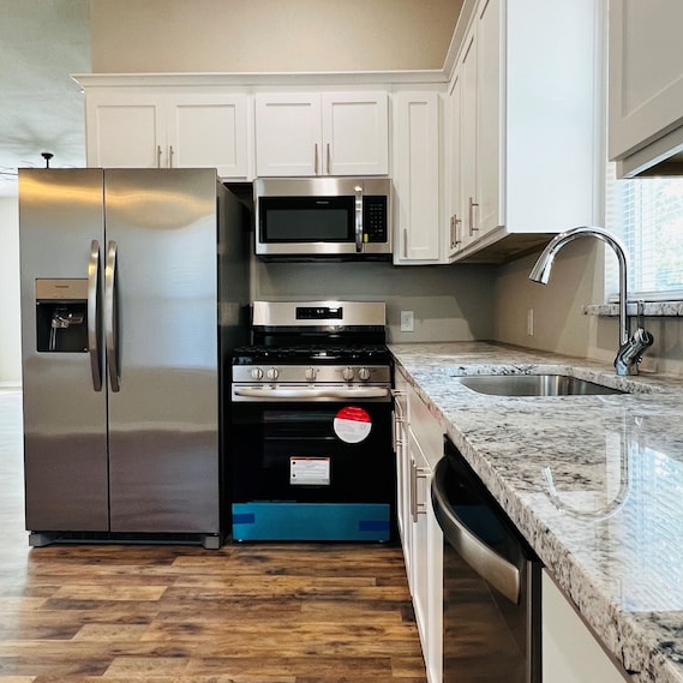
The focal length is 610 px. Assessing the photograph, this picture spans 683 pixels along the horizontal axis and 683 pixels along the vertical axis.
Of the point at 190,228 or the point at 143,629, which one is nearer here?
the point at 143,629

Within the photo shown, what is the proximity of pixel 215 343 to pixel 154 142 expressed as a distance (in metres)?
1.21

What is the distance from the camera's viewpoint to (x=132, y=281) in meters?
2.73

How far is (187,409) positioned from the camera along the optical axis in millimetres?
2747

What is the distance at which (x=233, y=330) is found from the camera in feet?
10.0

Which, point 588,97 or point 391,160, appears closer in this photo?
point 588,97

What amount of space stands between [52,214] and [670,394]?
2.56 meters

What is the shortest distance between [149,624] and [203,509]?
705 mm

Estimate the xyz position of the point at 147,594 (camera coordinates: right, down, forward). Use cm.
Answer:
(-73, 95, 230)

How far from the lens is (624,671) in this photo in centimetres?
36

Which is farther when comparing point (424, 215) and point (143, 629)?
point (424, 215)

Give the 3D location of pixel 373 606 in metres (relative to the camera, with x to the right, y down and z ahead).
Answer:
(0.12, 0.95, 2.17)

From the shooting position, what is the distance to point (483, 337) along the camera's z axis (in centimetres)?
351

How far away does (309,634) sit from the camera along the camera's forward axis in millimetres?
1994

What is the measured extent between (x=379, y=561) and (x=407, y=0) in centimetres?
297

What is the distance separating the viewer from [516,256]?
2.99 metres

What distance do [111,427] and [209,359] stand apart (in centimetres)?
54

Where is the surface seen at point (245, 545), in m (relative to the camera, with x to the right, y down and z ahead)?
(-0.44, 0.93, 2.79)

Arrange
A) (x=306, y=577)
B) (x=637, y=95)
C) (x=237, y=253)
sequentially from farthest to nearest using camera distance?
(x=237, y=253)
(x=306, y=577)
(x=637, y=95)

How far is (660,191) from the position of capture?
184 cm

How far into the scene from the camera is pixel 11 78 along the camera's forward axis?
16.2 ft

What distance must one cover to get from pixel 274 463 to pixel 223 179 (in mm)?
1467

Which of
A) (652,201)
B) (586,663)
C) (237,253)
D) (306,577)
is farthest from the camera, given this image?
(237,253)
